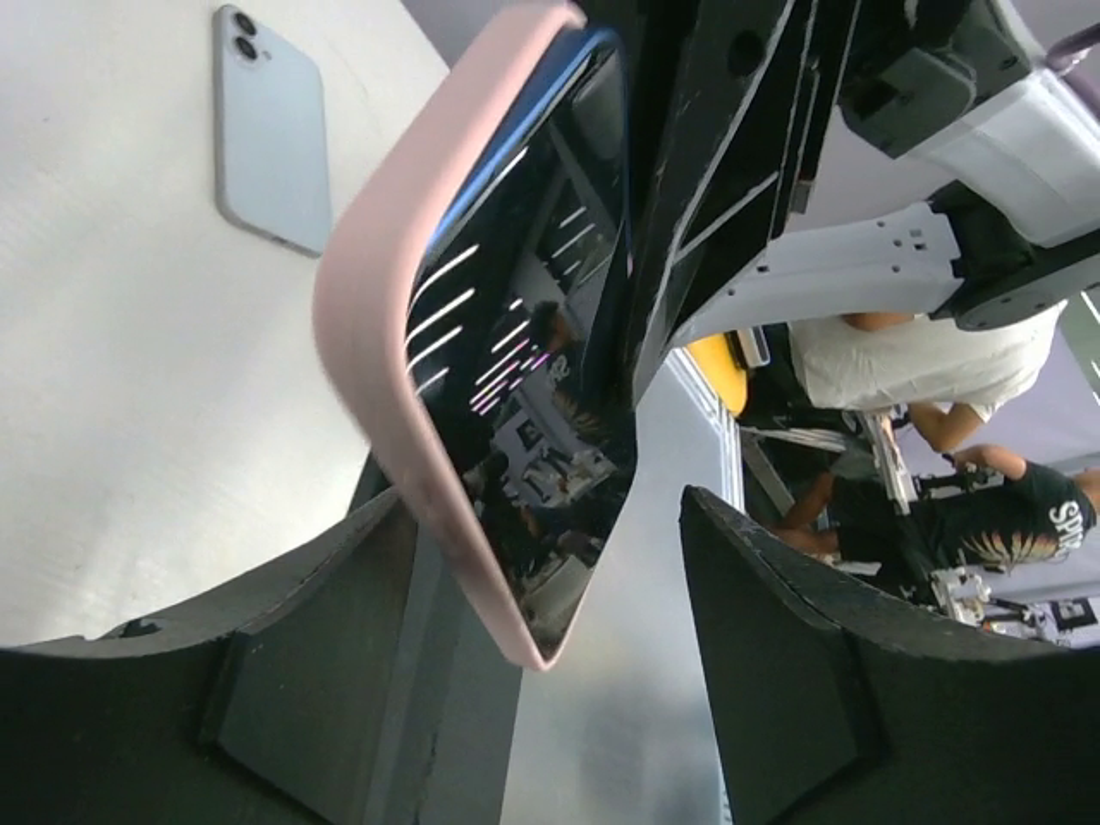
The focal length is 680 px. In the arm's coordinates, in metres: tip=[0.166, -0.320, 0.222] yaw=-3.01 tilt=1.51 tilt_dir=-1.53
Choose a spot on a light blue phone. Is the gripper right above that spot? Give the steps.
Light blue phone: at (272, 129)
Going straight down, the gripper lands at: (79, 637)
Error right in the image ~ -0.006 m, ignoring height (the point only appears right of the landing spot because of the viewpoint)
Error up in the image ~ 0.290 m
Image right, in the arm's axes = (cos(yaw), sin(yaw)) = (cos(-3.01), sin(-3.01)) = (-0.991, -0.131)
Image up, in the arm's axes = (-sin(yaw), cos(yaw)) = (0.131, -0.991)
Move = error right * image right + error up * image up = -0.006 * (-0.991, -0.131) + 0.290 * (0.131, -0.991) = (0.044, -0.287) m
New position = tip + move = (0.166, -0.320) + (0.044, -0.287) = (0.210, -0.607) m
Distance to move = sqrt(0.044**2 + (-0.287)**2) = 0.290 m
Lined up (within 0.02 m)? 0.290 >= 0.02, so no
